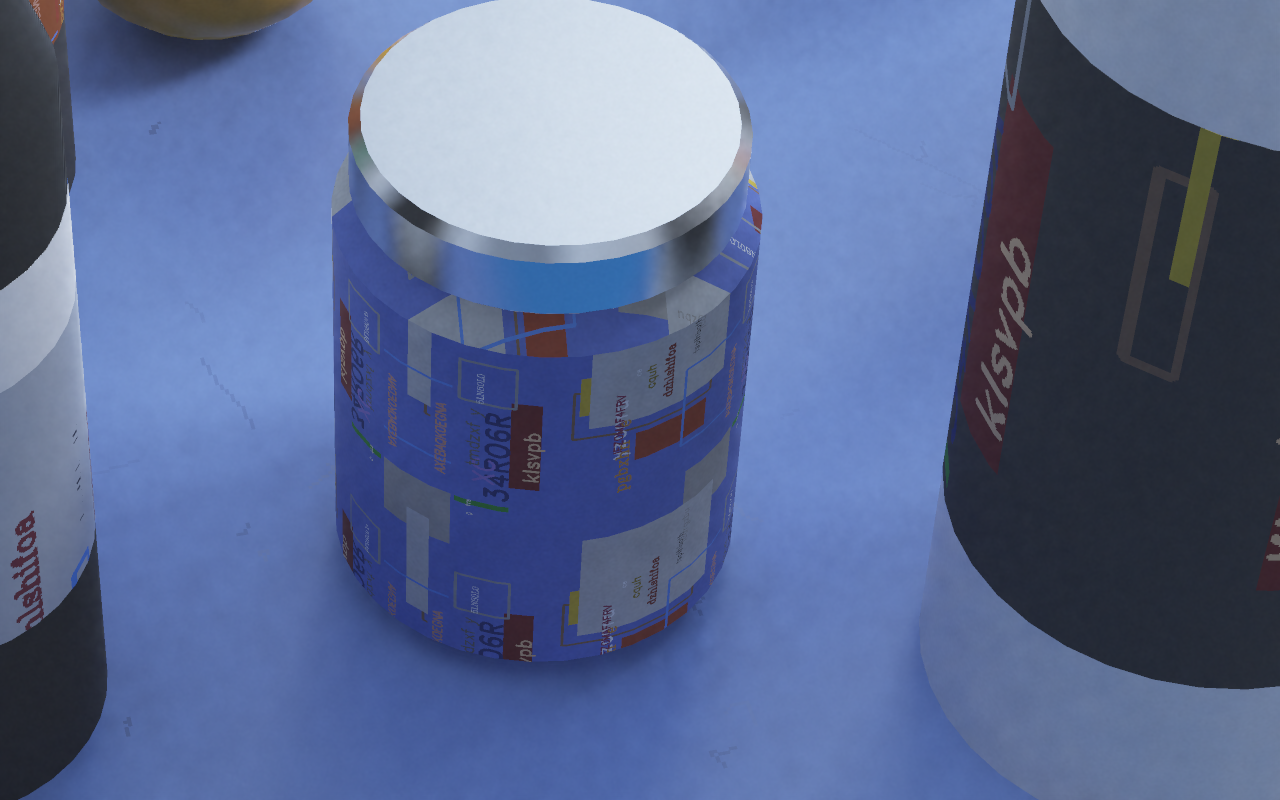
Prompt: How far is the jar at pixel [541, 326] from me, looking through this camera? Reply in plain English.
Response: From the look of it, the jar at pixel [541, 326] is 585mm from the camera.

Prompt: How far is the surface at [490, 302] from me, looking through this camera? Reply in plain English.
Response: From the look of it, the surface at [490, 302] is 583mm from the camera.

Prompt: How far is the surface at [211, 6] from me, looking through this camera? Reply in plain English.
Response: From the look of it, the surface at [211, 6] is 735mm from the camera.

